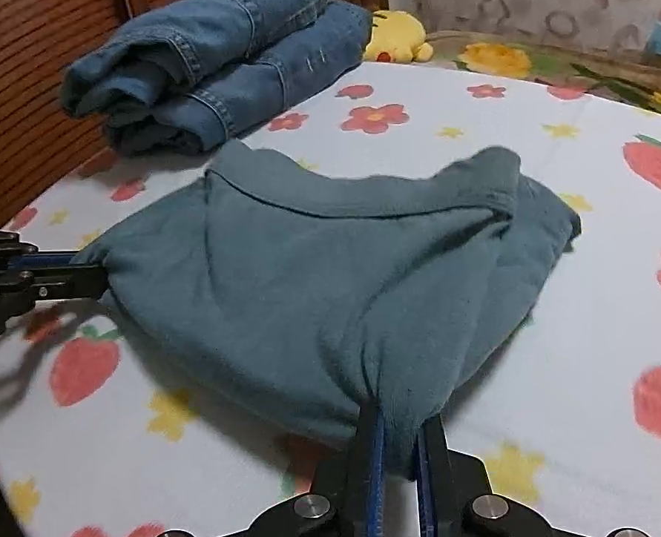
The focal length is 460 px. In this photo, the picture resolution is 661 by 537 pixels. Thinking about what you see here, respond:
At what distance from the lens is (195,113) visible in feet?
1.130

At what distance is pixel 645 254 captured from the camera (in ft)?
0.643

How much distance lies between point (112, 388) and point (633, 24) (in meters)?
2.170

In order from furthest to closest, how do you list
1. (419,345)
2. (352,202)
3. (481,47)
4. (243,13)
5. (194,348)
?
(481,47) → (243,13) → (352,202) → (194,348) → (419,345)

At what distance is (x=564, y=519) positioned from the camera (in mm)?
120

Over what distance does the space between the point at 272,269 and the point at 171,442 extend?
0.287ft

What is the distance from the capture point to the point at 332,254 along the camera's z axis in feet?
0.682

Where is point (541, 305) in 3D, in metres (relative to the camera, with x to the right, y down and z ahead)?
(0.090, 0.015, 0.188)

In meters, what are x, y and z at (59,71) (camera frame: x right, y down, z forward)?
(-0.513, -0.371, 0.720)

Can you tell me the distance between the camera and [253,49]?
368mm

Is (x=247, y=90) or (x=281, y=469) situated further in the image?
(x=247, y=90)

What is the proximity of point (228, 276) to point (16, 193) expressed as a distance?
2.497 feet

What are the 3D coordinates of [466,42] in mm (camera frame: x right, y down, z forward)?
(387, -695, 1278)

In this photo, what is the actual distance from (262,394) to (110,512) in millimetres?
84

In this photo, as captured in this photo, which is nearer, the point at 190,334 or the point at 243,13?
the point at 190,334

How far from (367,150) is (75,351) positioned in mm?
235

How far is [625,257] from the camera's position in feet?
0.648

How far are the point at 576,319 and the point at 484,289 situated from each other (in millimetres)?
45

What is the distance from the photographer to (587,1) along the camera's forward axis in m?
1.574

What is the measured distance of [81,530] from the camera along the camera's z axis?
0.499 feet

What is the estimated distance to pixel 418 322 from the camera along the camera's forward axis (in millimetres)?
162

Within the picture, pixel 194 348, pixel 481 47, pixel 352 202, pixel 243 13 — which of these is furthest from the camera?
pixel 481 47

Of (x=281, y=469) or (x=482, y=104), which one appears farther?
(x=482, y=104)
